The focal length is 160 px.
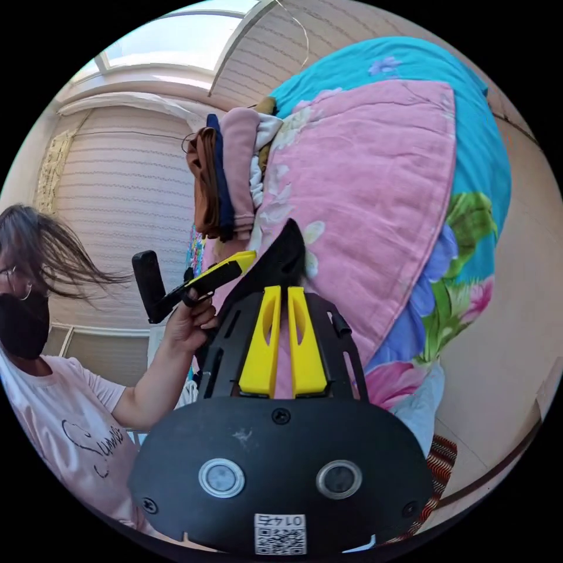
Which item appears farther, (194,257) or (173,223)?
(173,223)

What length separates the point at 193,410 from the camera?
0.141 ft

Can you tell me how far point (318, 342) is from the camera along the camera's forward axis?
0.076 metres

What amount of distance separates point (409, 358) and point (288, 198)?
27.8 cm

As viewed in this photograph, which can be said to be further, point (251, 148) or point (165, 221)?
point (165, 221)

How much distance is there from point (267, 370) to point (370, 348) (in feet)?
0.418

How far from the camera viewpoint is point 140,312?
1.826 m

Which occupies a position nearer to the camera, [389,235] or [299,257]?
[389,235]

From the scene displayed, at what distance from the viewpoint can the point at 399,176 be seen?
4.26 inches

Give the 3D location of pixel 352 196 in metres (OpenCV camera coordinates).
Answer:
(0.073, -0.098, 0.153)

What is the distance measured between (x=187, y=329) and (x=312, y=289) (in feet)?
0.667

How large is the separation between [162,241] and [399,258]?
7.265ft

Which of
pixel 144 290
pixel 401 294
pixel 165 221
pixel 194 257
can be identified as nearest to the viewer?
pixel 401 294

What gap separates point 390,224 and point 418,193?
0.040 metres

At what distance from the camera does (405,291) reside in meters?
0.118

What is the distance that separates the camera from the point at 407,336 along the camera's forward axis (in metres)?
0.126

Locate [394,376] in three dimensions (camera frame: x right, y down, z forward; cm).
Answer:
(12.0, 9.5, 14.1)

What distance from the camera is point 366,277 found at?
145 millimetres

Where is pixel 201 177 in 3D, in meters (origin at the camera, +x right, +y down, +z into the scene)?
(-0.174, -0.235, 0.279)

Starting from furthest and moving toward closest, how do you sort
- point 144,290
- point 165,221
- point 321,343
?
1. point 165,221
2. point 144,290
3. point 321,343

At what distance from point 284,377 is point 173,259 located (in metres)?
2.155

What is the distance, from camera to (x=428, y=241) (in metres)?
0.099

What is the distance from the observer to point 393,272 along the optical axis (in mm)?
125
